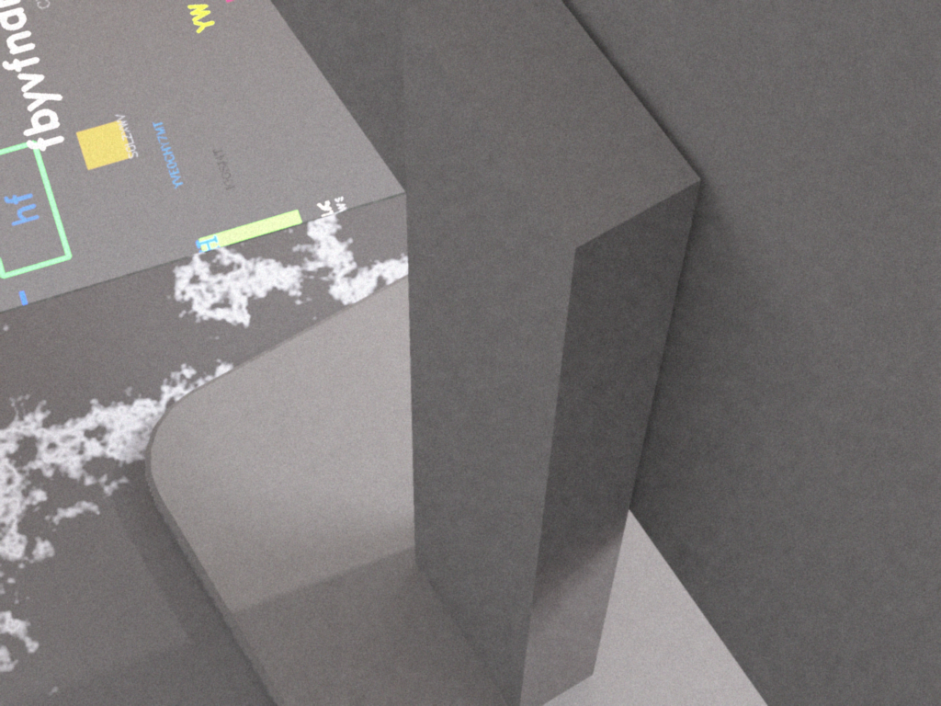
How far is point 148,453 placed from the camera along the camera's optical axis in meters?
0.624

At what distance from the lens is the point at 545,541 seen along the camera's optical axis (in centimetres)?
46.8

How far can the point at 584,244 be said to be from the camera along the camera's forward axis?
348 millimetres

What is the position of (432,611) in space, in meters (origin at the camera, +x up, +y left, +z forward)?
(-0.074, 0.011, 0.603)

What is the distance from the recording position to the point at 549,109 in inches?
14.12

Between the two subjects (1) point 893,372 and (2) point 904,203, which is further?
(1) point 893,372

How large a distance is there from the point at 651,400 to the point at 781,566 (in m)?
0.043

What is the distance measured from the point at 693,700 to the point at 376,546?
100mm

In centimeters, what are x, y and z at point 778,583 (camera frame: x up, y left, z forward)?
(-4.6, -6.2, 42.2)

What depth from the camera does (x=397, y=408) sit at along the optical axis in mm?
631

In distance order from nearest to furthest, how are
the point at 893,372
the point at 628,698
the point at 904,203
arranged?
the point at 904,203 → the point at 893,372 → the point at 628,698

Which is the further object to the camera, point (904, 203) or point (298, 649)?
point (298, 649)

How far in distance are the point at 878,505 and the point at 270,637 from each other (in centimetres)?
27.7

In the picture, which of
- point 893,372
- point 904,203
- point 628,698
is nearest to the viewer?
point 904,203

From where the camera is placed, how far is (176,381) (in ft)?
2.114

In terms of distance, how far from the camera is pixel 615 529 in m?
0.491

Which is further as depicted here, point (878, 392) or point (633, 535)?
point (633, 535)

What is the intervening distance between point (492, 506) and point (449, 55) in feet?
0.505

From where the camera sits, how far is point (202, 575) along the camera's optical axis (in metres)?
0.608

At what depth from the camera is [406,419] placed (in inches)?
24.77

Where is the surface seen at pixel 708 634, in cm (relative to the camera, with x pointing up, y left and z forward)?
(-8.0, -6.7, 60.1)

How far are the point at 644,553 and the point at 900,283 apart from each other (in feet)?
1.014

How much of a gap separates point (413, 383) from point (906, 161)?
225mm
